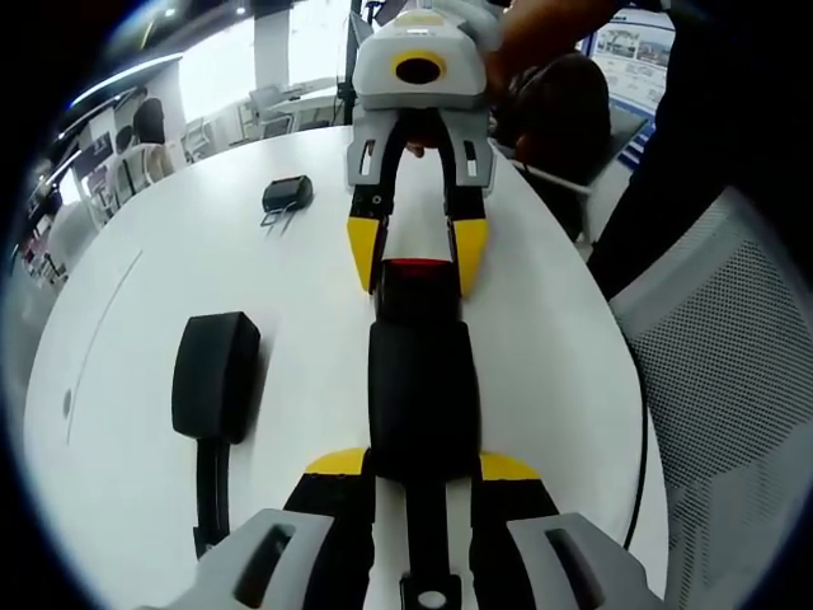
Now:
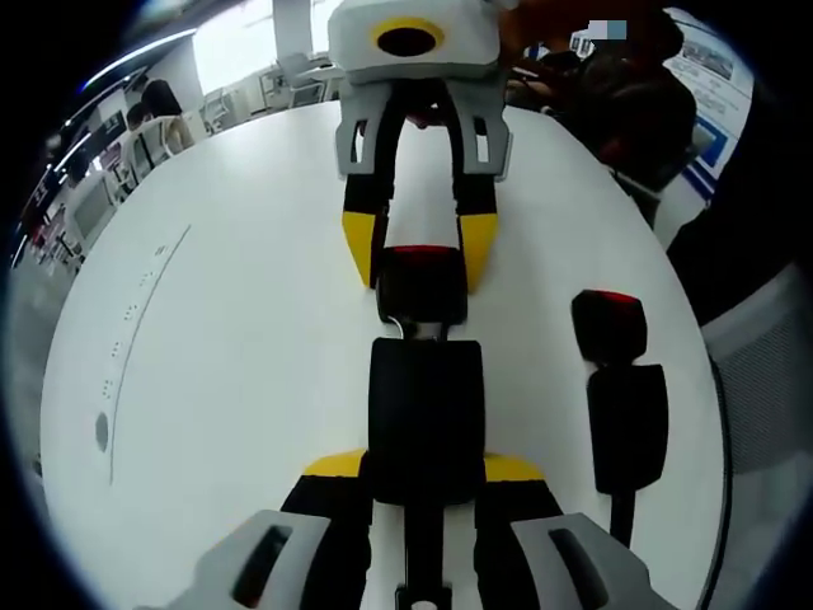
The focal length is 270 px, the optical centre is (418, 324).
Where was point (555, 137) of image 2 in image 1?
hidden
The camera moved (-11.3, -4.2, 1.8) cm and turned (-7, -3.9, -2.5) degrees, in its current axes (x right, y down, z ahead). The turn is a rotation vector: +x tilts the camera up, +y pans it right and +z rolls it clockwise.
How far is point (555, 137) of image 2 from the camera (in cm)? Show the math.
In image 1: hidden, so can't triangulate
Estimated depth ≈ 34.0 cm
